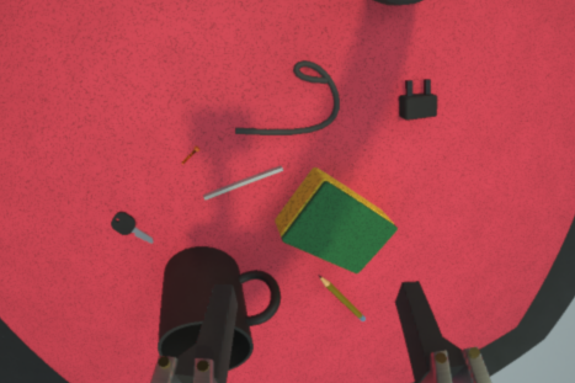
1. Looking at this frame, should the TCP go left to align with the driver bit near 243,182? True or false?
True
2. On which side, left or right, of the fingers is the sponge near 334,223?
Right
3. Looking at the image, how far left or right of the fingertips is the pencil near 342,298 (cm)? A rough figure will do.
Right by 6 cm
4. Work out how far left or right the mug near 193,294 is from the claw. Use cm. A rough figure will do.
Left by 9 cm
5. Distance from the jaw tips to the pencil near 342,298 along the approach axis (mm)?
163 mm
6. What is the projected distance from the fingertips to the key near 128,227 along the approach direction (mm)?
122 mm
